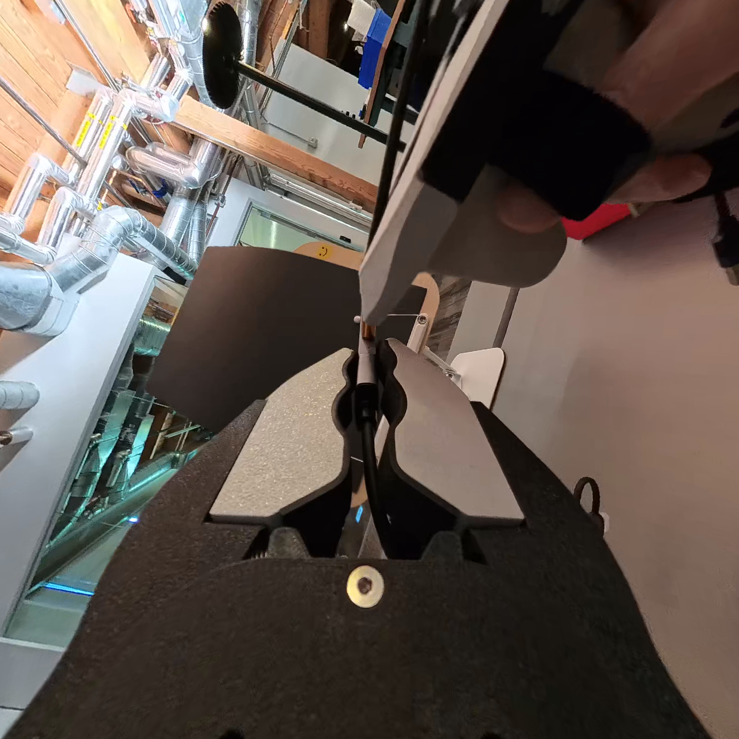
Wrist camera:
(1) I want to know how far the spot at x=126, y=290 is from the camera.
Options: 2.4 m | 10.8 m | 5.1 m | 22.9 m
Solution: 2.4 m
(2) Depth to the spot at x=44, y=417, please.
Options: 4.6 m | 2.3 m
Solution: 2.3 m
(3) What depth does the camera see the spot at x=177, y=218 at?
Options: 3.1 m | 5.9 m
Solution: 3.1 m
(4) Checking: how far is the spot at x=367, y=530 from my camera right now?
Options: 5.3 m | 2.8 m
Solution: 2.8 m
(5) Let me know whether the spot at x=17, y=447 is farther from the camera than 5.2 m.
Options: Yes | No
Solution: No
(6) distance the spot at x=367, y=530 and the spot at x=17, y=447
Options: 1.9 m | 2.8 m
Solution: 2.8 m
(7) For this photo, is the spot at x=733, y=229 or the spot at x=733, y=97 closer to the camera?
Options: the spot at x=733, y=97 | the spot at x=733, y=229
Solution: the spot at x=733, y=97
(8) Length of the straight line joining the spot at x=177, y=218 and the spot at x=733, y=229?
Options: 10.7 m | 7.6 m | 3.9 m | 5.4 m
Solution: 3.9 m
